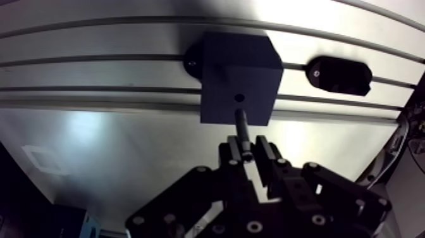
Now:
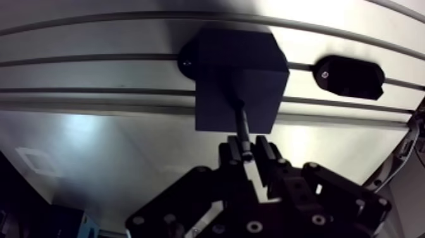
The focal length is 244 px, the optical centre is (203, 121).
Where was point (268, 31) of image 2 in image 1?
[264, 35]
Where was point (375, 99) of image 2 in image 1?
[364, 95]
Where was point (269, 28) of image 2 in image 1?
[265, 31]
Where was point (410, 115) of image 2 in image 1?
[399, 111]
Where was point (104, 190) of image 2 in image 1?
[107, 187]
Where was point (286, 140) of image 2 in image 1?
[281, 136]
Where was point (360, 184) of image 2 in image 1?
[354, 180]
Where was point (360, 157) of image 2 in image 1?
[353, 152]
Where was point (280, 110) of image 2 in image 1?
[275, 107]
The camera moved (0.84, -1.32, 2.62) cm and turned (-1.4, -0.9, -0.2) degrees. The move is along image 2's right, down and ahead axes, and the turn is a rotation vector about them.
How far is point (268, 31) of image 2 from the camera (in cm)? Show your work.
Same point in image 1: (264, 35)
Lens distortion: too large to triangulate
Depth ≈ 22.7 cm
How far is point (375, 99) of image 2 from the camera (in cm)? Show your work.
Same point in image 1: (364, 95)
Lens distortion: too large to triangulate
Depth ≈ 23.3 cm
